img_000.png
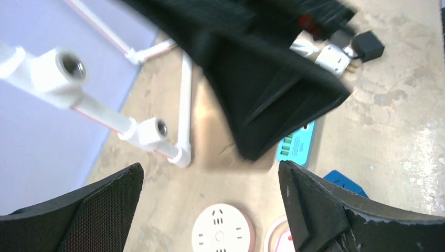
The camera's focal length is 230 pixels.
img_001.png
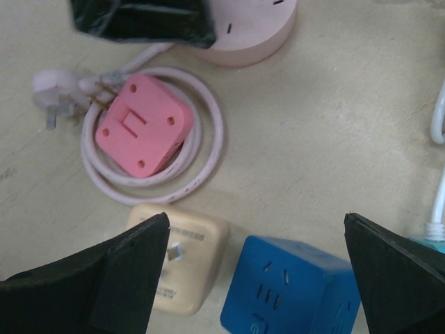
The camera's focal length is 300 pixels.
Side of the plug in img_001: left.
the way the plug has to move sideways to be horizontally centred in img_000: left.
